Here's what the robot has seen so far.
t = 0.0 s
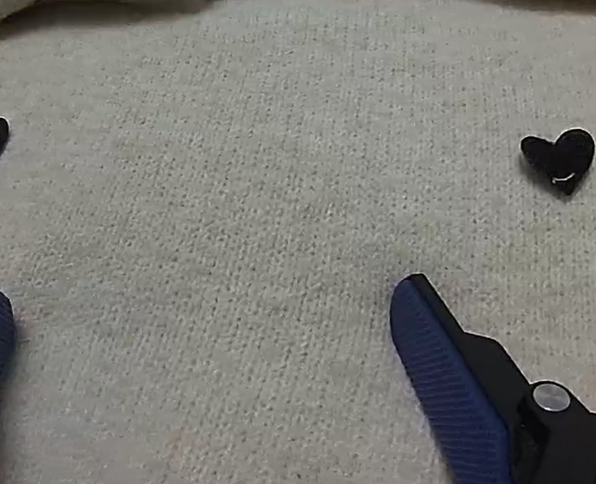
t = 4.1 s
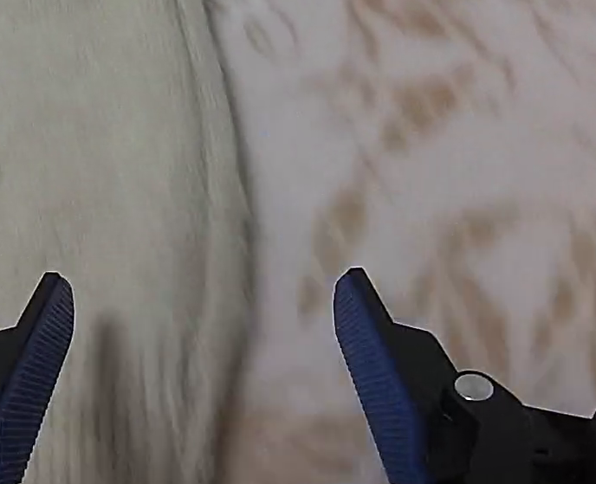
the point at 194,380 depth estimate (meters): 0.14
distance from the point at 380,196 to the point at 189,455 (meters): 0.09
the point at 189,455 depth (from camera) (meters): 0.13
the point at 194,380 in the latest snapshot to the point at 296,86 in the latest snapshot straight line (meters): 0.09
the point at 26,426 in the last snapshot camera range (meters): 0.08
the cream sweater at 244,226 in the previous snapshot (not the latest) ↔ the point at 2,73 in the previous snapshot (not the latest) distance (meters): 0.11
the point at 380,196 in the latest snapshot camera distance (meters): 0.15
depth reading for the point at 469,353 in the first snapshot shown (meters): 0.09
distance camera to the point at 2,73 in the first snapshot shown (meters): 0.16
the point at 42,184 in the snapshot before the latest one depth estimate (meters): 0.13
